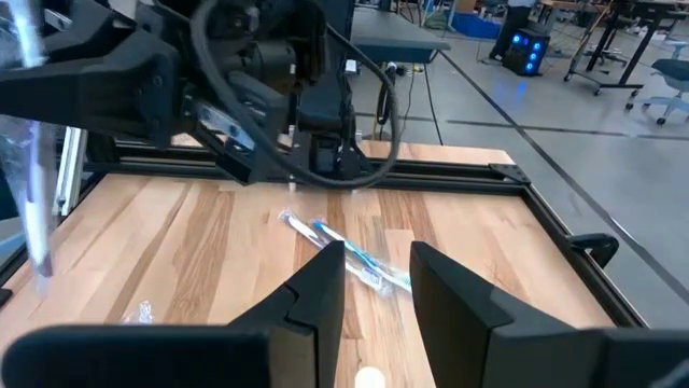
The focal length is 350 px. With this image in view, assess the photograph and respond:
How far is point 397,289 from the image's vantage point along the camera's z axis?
0.440 m

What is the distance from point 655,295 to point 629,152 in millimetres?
1801

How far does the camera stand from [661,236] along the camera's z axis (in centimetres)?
204.9

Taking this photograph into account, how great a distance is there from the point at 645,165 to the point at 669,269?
1362 mm

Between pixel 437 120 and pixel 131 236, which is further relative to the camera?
pixel 437 120

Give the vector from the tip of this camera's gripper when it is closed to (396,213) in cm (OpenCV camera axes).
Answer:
(7.3, 1.2, 45.4)

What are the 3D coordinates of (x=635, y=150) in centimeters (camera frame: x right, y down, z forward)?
(252.5, -38.7, 300.3)

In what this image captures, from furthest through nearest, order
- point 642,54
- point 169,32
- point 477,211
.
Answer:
point 642,54, point 477,211, point 169,32

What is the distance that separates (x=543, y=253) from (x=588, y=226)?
1.923 m

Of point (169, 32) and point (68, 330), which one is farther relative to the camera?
point (169, 32)

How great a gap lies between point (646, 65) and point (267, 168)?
5.881 m

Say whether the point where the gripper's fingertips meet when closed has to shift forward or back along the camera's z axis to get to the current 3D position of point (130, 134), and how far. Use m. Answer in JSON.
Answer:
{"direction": "forward", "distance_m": 0.082}

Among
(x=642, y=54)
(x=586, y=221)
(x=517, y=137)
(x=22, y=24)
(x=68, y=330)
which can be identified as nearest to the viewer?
(x=68, y=330)

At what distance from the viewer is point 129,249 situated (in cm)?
44.7

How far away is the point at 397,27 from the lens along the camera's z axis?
1.111 metres

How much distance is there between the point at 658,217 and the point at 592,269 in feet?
7.872

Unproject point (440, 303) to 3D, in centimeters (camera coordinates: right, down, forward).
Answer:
(2.2, 2.5, 7.9)

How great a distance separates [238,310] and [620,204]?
2718mm

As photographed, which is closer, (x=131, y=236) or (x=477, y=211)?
(x=131, y=236)

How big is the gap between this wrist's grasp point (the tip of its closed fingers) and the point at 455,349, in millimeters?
41

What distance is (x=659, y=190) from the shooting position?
247.8 centimetres

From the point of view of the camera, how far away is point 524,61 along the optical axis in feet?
14.548

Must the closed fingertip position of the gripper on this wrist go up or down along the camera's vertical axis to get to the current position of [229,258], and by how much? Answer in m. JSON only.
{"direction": "down", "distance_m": 0.063}

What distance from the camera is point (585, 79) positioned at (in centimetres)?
460.7

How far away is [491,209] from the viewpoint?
1.969ft

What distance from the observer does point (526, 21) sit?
4594 mm

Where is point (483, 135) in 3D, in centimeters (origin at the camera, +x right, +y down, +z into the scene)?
(118.0, -50.6, 295.6)
